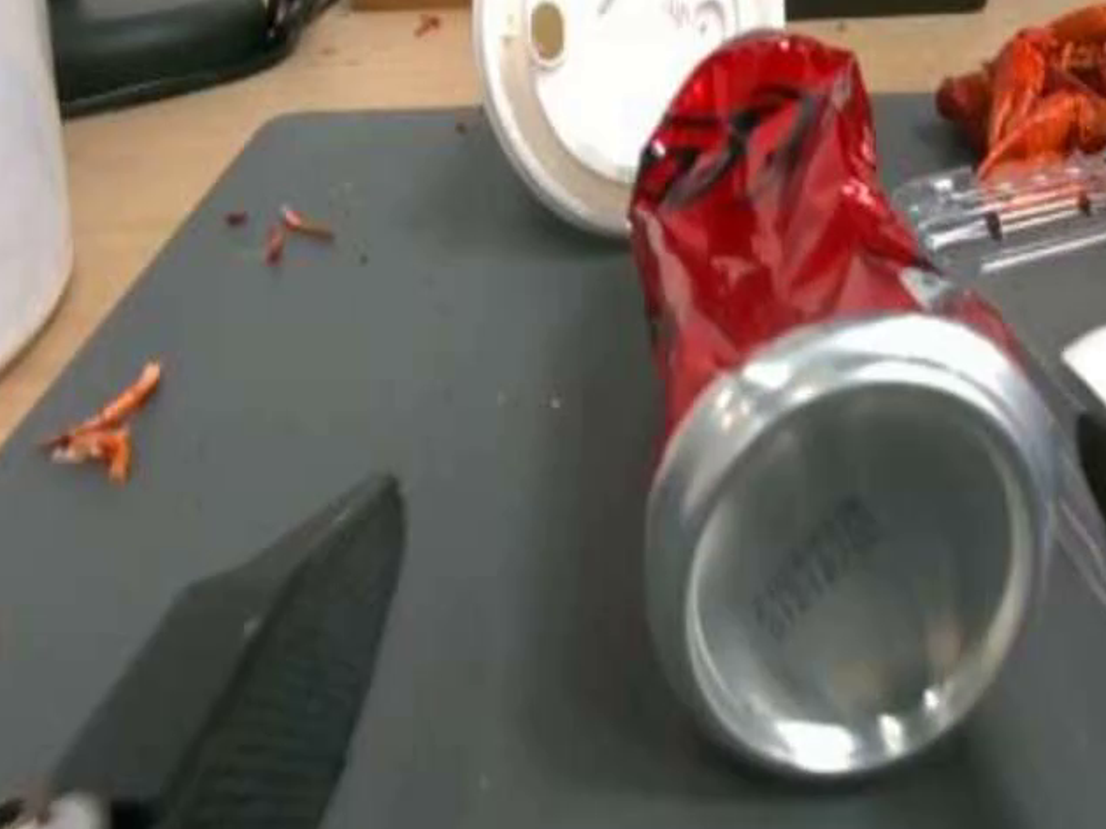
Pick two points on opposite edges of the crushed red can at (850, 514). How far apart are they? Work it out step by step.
Physical span ≈ 12.4 cm
Opposite edges: (832, 48), (861, 771)
Span in the image = √((861 − 832)² + (771 − 48)²) = 724 px
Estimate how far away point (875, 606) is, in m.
0.108
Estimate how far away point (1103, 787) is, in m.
0.122
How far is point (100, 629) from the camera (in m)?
0.146
